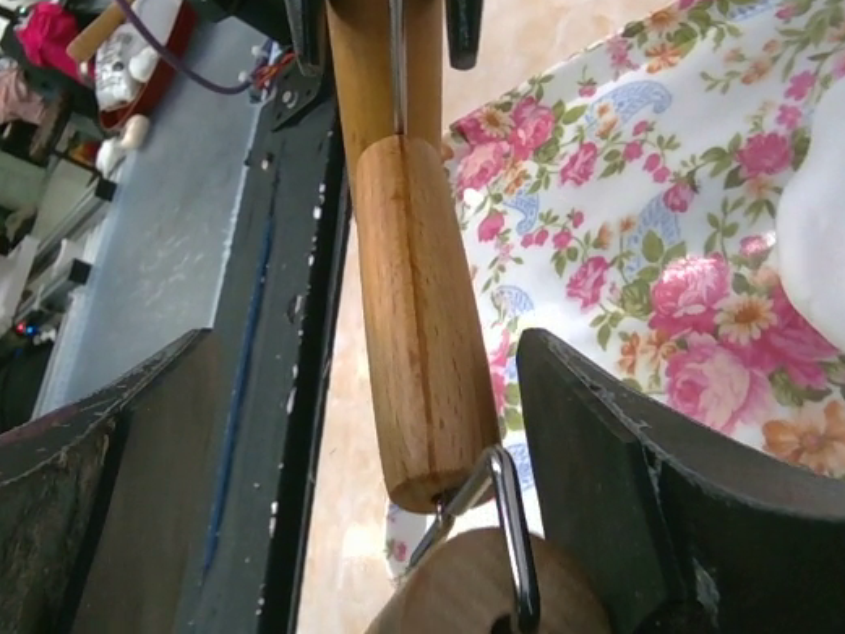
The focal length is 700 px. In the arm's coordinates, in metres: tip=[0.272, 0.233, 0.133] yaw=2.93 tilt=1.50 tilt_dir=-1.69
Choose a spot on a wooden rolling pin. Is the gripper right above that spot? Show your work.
Wooden rolling pin: pixel (427, 354)
Where the gripper would land: (367, 346)
Error right in the picture ≈ 0.015 m
Error up in the picture ≈ -0.006 m
Picture right, in the arm's axes = (cos(yaw), sin(yaw)) = (cos(2.93), sin(2.93)) = (-0.978, 0.210)
Picture up, in the arm's axes = (-sin(yaw), cos(yaw)) = (-0.210, -0.978)
Move = error right × picture right + error up × picture up = 0.015 × (-0.978, 0.210) + (-0.006) × (-0.210, -0.978) = (-0.013, 0.009) m
New position = tip + move = (0.272, 0.233) + (-0.013, 0.009) = (0.259, 0.242) m
Distance to move = √((-0.013)² + 0.009²) = 0.016 m
Lined up (within 0.02 m)? 0.016 < 0.02, so yes
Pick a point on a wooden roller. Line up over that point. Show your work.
Wooden roller: pixel (454, 597)
Where the gripper would land: (367, 346)
Error right in the picture ≈ 0.032 m
Error up in the picture ≈ -0.053 m
Picture right, in the arm's axes = (cos(yaw), sin(yaw)) = (cos(2.93), sin(2.93)) = (-0.978, 0.210)
Picture up, in the arm's axes = (-sin(yaw), cos(yaw)) = (-0.210, -0.978)
Move = error right × picture right + error up × picture up = 0.032 × (-0.978, 0.210) + (-0.053) × (-0.210, -0.978) = (-0.020, 0.059) m
New position = tip + move = (0.272, 0.233) + (-0.020, 0.059) = (0.252, 0.292) m
Distance to move = √((-0.020)² + 0.059²) = 0.062 m
Already lined up (within 0.02 m)? 0.062 ≥ 0.02, so no
